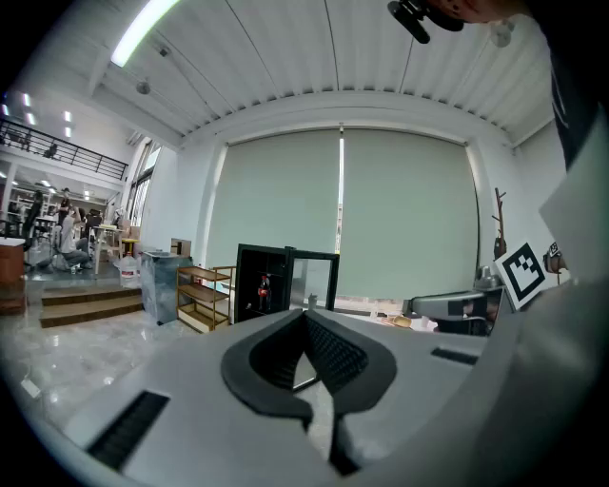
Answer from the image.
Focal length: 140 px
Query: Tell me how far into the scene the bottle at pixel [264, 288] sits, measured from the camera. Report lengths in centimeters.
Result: 92.8 cm
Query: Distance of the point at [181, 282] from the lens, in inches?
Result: 56.5 in
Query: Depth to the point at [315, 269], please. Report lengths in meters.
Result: 0.883 m
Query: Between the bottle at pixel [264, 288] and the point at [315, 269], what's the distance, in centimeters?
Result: 37.4 cm
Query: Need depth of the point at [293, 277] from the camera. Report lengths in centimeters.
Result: 77.8 cm
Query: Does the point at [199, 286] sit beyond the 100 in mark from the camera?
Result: No
